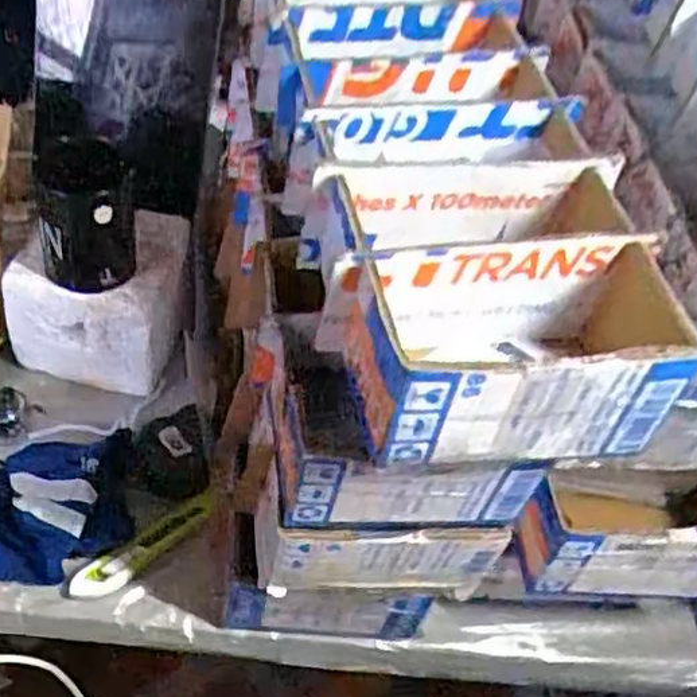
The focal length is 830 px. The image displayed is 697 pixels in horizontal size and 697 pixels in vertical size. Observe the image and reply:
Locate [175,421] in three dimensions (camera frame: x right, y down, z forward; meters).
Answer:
(-0.155, 0.066, 0.739)

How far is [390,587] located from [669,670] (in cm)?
26.3

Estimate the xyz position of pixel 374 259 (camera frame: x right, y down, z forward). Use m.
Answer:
(0.010, -0.043, 0.474)

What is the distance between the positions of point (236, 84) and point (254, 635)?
0.48m

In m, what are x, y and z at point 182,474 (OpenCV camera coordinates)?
(-0.146, 0.110, 0.720)

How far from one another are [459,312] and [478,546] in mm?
154

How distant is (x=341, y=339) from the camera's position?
0.51 m

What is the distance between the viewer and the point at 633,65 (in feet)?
2.13

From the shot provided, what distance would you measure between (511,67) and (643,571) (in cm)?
35.6

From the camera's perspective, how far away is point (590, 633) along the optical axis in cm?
69.3

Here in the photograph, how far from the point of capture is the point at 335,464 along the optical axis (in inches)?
18.93

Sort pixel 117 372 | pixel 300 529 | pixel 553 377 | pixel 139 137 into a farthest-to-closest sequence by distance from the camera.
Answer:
pixel 139 137 → pixel 117 372 → pixel 300 529 → pixel 553 377

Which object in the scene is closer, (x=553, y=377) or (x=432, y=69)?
(x=553, y=377)

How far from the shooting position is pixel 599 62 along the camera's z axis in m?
0.67

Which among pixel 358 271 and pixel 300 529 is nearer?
pixel 358 271

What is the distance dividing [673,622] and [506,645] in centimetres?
14.3

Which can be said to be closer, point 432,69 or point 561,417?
point 561,417

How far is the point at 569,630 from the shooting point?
27.25 inches

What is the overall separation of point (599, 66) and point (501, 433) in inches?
12.76

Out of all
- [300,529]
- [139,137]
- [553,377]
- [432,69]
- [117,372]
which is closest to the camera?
[553,377]

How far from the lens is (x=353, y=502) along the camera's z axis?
515 millimetres

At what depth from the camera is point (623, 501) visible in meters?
0.70

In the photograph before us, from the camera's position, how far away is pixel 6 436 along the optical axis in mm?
724
